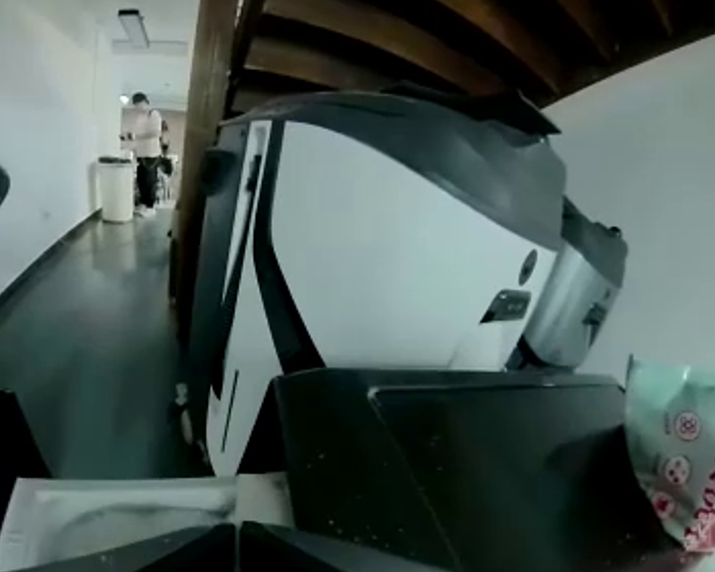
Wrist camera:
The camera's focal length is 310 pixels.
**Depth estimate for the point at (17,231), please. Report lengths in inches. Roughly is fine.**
~54 inches

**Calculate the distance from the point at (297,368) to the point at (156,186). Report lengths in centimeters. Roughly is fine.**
~406 centimeters

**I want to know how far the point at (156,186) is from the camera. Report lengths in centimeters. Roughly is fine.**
~341 centimeters

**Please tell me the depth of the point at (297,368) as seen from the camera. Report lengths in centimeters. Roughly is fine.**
~43 centimeters

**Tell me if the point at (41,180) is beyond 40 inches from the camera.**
yes

